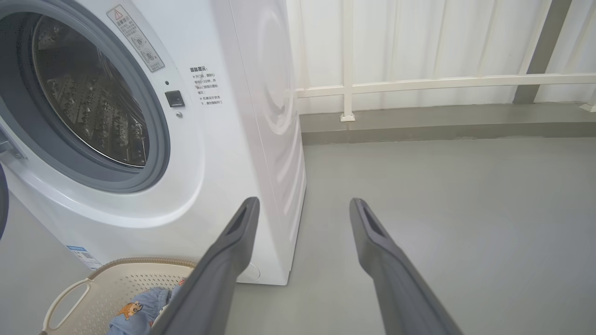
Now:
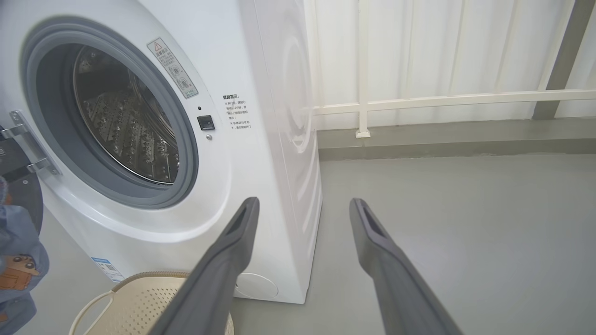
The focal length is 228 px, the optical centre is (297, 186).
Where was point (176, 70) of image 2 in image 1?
[139, 41]
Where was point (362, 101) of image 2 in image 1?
[346, 83]
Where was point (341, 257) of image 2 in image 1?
[323, 240]
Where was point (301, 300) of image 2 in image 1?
[284, 282]
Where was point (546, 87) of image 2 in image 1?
[527, 71]
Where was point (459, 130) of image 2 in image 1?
[442, 114]
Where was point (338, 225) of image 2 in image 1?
[321, 209]
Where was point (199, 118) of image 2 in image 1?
[167, 94]
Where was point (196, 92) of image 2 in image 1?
[162, 65]
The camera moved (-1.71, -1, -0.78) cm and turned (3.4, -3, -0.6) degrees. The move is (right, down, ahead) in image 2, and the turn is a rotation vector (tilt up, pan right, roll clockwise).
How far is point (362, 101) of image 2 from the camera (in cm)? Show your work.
Match in image 1: (346, 83)
Lens distortion: small
With the camera's turn undone = (346, 83) rotated by (-3.4, 3, 0.6) degrees = (358, 98)
Disparity in x = 358 - 362 = -4 px, too small to triangulate
Depth ≈ 114.8 cm
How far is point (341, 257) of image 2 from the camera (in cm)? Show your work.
Match in image 1: (323, 240)
Lens distortion: small
With the camera's turn undone = (323, 240) rotated by (-3.4, 3, 0.6) degrees = (335, 255)
Disparity in x = 335 - 341 = -6 px, too small to triangulate
Depth ≈ 67.1 cm
